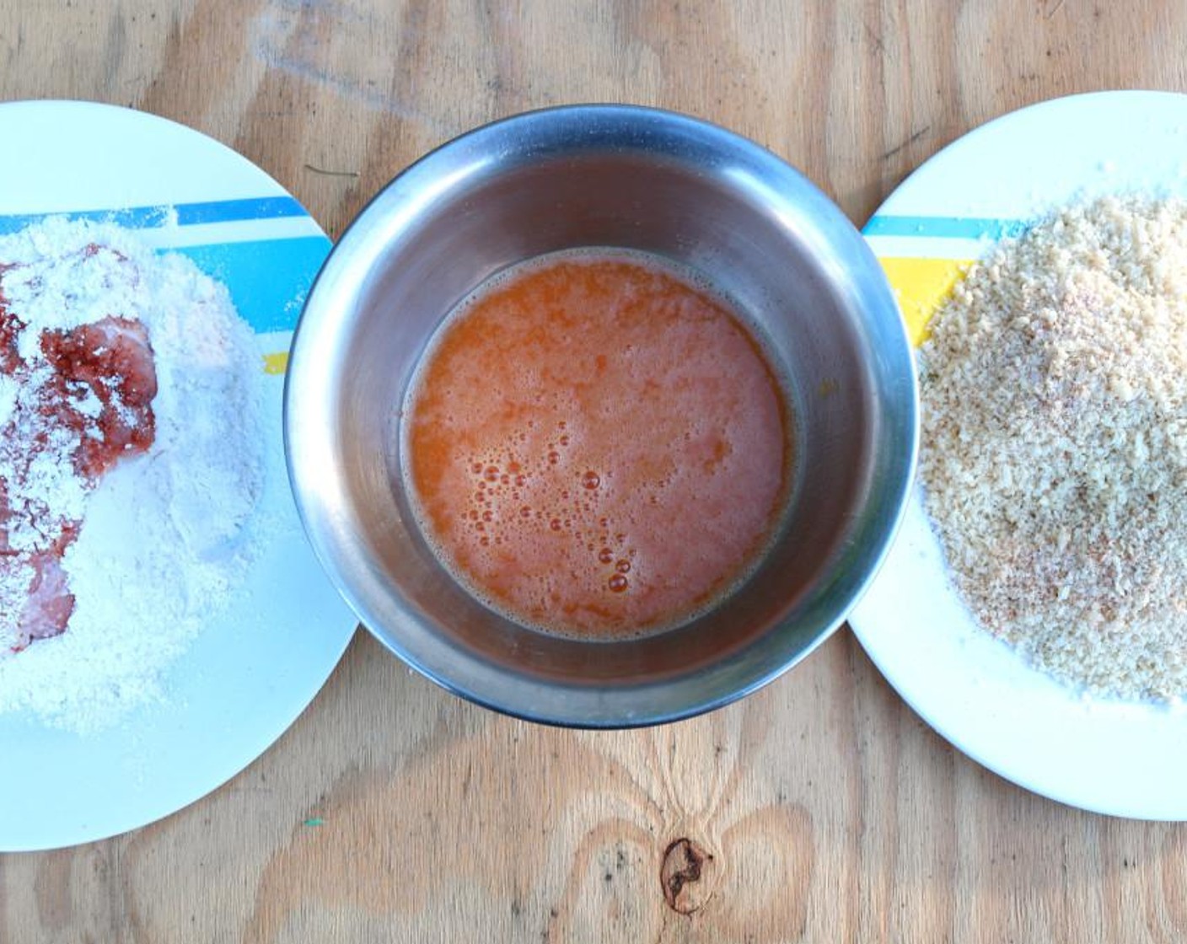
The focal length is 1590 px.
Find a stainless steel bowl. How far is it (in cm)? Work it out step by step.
Location: (627, 211)
Opposite edges: (290, 391), (912, 405)
Size in the image = sqrt((912 - 290)^2 + (405 - 391)^2) = 622 px
Real size ≈ 18.4 cm
Distance from the camera = focal length * real size / size in the image = 1590 * 18.4 / 622 = 47.0 cm
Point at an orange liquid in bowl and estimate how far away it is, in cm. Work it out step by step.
Location: (595, 446)
Opposite edges: (470, 299), (723, 595)
Size in the image = sqrt((723 - 470)^2 + (595 - 299)^2) = 389 px
Real size ≈ 12.6 cm
Distance from the camera = focal length * real size / size in the image = 1590 * 12.6 / 389 = 51.5 cm
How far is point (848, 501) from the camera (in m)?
0.469
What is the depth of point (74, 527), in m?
0.519
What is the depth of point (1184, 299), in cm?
51.2
